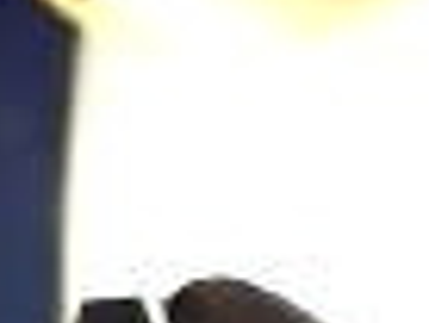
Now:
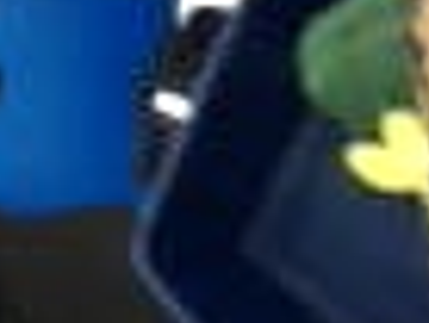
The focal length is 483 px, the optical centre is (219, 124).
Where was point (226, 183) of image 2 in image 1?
out of view
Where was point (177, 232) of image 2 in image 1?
out of view
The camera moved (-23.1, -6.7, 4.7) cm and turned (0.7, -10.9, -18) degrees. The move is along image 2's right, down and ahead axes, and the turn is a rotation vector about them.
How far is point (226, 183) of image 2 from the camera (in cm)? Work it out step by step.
In image 1: out of view, so can't triangulate
Depth ≈ 33.2 cm
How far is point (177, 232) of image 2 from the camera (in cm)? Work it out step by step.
In image 1: out of view, so can't triangulate
Depth ≈ 32.6 cm
